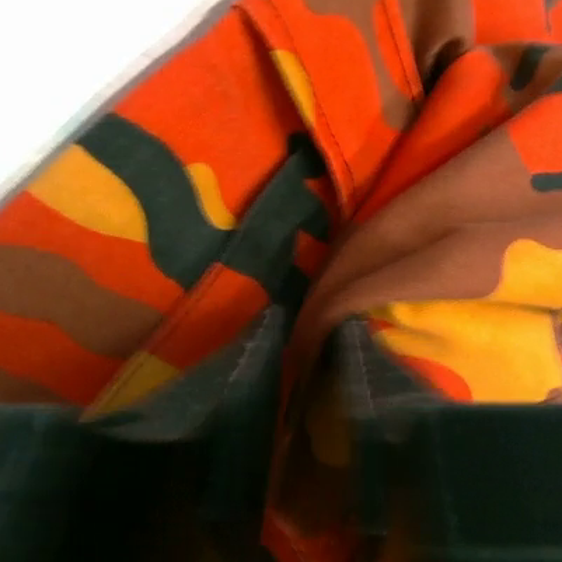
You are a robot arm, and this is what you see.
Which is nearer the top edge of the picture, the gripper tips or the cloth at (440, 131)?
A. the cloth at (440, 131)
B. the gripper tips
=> A
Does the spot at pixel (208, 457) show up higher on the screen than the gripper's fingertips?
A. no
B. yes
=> A
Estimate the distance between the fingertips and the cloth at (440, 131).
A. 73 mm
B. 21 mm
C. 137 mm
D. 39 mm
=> A
